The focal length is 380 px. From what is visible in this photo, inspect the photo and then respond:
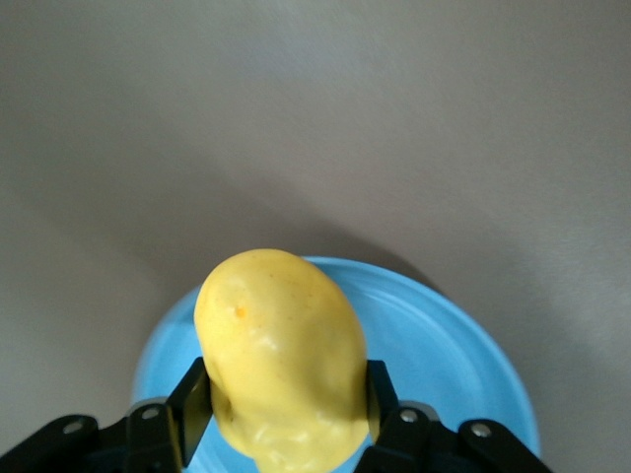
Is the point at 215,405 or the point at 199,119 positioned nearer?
the point at 215,405

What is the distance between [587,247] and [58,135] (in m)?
0.284

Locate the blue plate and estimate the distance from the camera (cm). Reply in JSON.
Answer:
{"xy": [464, 355], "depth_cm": 19.3}

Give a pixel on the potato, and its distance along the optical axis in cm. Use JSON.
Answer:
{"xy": [280, 359], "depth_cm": 12.8}

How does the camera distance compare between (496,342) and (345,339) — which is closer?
(345,339)

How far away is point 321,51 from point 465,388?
18.4 centimetres

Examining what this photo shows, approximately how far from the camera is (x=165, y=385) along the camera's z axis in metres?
0.215

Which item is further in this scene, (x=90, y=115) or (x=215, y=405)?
(x=90, y=115)

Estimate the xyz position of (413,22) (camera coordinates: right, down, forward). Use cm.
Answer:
(4.4, -10.0, 17.5)

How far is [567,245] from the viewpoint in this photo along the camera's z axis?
181 mm

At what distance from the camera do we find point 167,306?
0.731 ft

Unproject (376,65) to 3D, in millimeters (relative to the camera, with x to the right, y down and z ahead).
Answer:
(28, -82, 181)

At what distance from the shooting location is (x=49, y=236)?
8.93 inches

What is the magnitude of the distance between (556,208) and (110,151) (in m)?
0.233

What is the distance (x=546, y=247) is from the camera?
0.182 metres

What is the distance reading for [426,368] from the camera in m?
0.197

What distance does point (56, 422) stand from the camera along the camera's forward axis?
10.8cm

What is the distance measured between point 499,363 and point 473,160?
10.1 centimetres

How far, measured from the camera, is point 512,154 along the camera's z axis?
0.178 m
